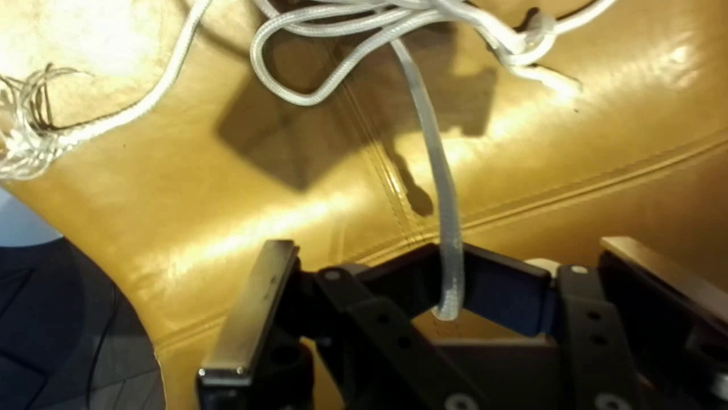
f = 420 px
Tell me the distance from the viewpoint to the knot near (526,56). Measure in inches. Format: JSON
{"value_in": 9.2}
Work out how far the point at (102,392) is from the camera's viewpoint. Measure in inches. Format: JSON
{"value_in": 60.5}
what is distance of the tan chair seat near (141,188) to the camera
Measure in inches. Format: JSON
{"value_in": 10.6}
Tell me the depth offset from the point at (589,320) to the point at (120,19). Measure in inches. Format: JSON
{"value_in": 5.0}
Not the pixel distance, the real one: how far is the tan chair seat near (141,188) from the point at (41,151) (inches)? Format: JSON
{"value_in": 2.2}
